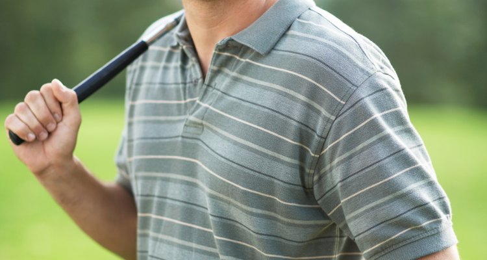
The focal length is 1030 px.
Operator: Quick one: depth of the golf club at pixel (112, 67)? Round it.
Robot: 6 feet
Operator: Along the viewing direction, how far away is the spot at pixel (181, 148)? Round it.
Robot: 6 feet
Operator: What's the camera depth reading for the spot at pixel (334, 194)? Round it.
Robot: 5 feet
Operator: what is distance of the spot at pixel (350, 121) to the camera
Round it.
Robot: 5 feet
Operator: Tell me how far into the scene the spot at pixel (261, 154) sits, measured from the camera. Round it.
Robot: 5 feet
